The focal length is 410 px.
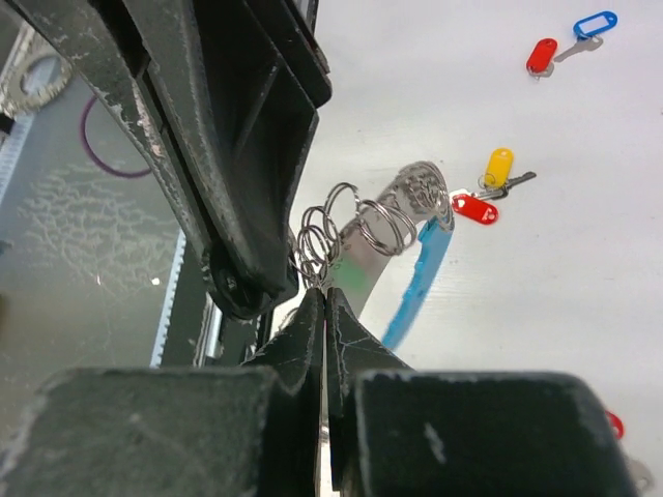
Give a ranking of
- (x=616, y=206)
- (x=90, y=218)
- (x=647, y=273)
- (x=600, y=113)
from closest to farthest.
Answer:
1. (x=647, y=273)
2. (x=616, y=206)
3. (x=600, y=113)
4. (x=90, y=218)

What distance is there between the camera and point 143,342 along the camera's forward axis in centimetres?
46.8

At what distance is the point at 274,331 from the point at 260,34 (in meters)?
0.347

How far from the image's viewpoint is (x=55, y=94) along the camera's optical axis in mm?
663

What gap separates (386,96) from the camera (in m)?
0.497

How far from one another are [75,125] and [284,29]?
25.31 inches

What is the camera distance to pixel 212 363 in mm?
438

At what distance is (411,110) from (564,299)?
0.268m

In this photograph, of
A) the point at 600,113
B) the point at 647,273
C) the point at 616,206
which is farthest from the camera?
the point at 600,113

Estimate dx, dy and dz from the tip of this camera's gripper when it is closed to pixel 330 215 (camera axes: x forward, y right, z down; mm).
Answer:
(312, 1, -55)

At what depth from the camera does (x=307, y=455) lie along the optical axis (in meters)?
0.061

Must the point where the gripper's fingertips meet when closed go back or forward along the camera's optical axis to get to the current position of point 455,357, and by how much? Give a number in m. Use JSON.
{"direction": "forward", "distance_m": 0.229}

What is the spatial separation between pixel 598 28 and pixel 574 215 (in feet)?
0.750

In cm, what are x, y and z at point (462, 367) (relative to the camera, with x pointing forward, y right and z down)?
(37.4, 12.2, 10.9)

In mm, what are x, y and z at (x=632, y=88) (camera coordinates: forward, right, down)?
(419, 315, -169)

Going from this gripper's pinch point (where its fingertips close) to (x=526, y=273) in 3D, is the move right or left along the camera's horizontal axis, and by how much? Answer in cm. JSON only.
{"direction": "right", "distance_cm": 18.9}

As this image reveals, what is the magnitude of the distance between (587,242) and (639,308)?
0.070 metres

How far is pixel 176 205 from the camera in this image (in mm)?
100

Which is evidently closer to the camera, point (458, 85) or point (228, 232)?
point (228, 232)

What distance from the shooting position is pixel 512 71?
463 mm

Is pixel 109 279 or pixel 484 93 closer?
pixel 484 93

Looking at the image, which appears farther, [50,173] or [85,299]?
[50,173]

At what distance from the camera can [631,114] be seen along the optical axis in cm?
41.0

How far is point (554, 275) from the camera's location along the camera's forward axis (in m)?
0.379

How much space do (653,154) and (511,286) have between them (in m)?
0.191

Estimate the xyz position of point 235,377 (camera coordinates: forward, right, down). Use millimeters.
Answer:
(35, -8, 11)

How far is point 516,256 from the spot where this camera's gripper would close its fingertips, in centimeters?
30.6
